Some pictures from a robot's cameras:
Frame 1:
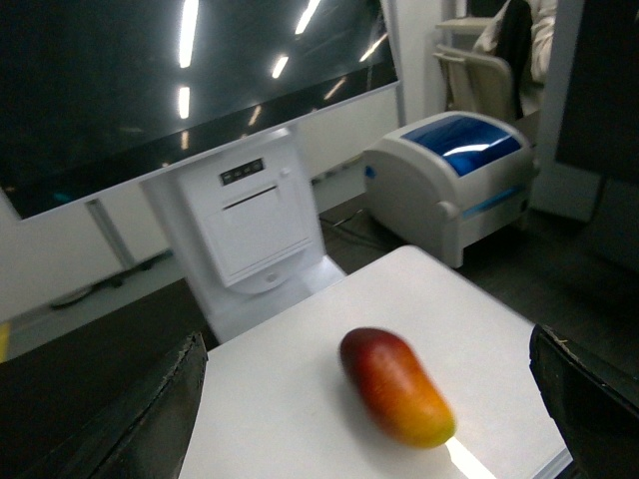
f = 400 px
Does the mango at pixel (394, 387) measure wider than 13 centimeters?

no

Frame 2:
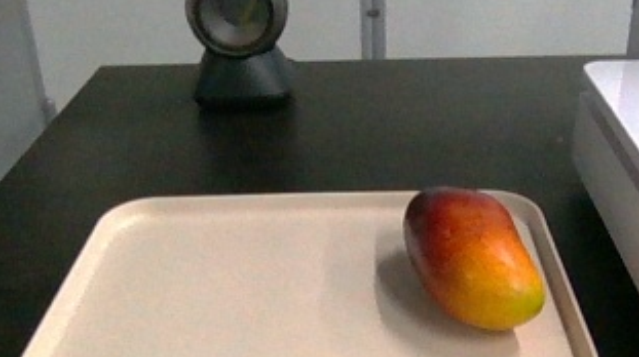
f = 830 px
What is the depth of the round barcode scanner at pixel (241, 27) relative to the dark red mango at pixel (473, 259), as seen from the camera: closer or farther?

farther

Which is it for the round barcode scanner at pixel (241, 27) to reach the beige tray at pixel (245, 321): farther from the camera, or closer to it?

closer

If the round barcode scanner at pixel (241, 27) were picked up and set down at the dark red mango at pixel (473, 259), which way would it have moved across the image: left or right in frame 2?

right

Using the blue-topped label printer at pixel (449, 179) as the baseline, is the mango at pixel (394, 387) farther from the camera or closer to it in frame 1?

closer

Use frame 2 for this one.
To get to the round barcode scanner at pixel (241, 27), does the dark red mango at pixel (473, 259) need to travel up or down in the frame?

up

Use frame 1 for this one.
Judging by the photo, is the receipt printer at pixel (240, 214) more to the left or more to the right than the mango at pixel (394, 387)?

left

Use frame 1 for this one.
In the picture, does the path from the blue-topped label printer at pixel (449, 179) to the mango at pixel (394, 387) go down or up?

down

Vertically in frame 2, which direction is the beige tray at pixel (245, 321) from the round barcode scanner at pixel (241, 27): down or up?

down

